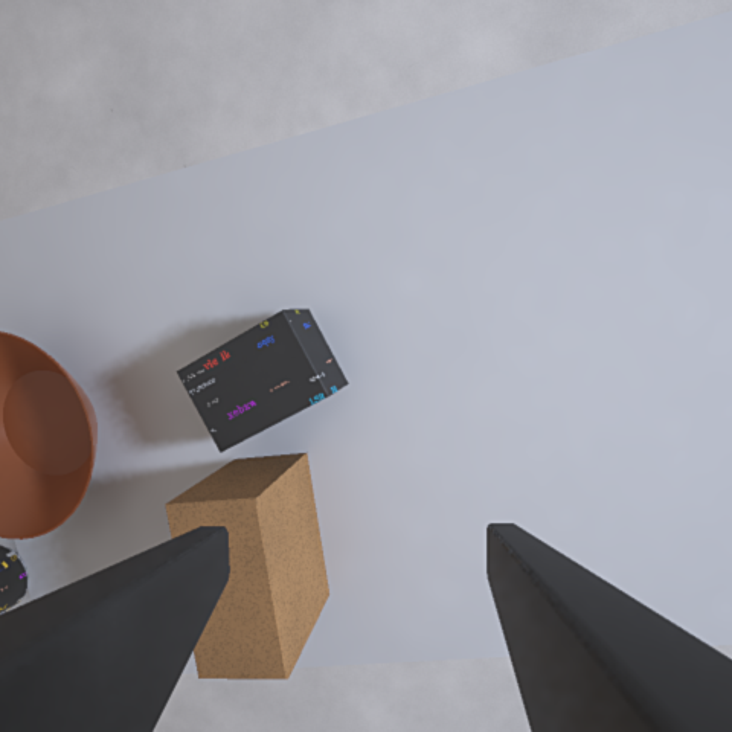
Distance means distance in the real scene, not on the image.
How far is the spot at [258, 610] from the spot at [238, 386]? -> About 122 millimetres
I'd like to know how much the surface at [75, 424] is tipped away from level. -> About 0°
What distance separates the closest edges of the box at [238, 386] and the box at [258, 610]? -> About 16 millimetres
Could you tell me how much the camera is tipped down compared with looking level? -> About 76°
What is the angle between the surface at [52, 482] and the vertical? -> About 42°
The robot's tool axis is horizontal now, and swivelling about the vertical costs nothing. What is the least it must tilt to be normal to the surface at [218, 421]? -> About 90°
